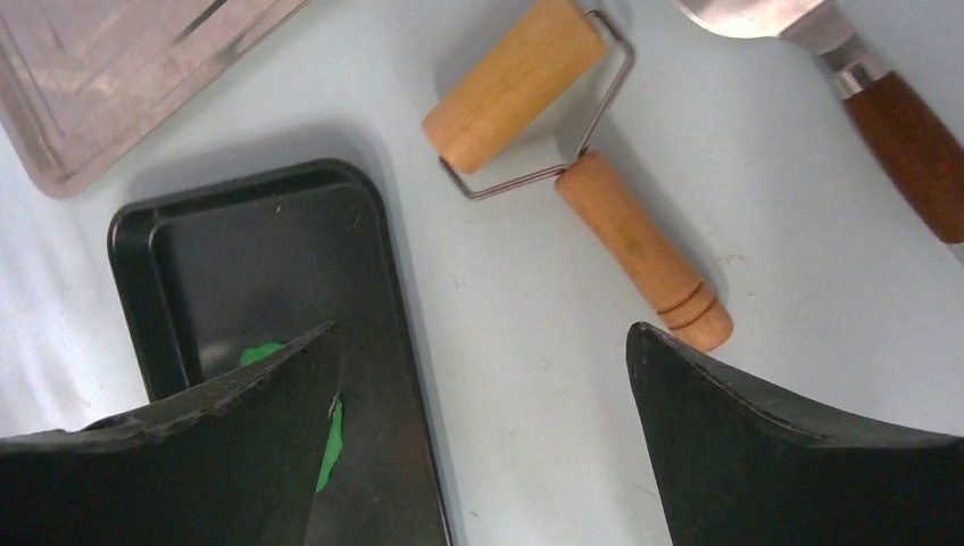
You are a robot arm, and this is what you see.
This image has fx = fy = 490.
Relative to the dark wooden handle near (898, 137), which way is the roller near (514, 84) in the photo: right or left?
Answer:
left
Does pushing the gripper 300 mm ahead make its fingertips undershoot the roller near (514, 84)? Write 1 for yes and 0 for no.
Answer:
0
Is 52 mm of forward travel enough to carry the fingertips beyond the point where they line up with the dark wooden handle near (898, 137)? Write 1 for yes and 0 for no.
Answer:
0
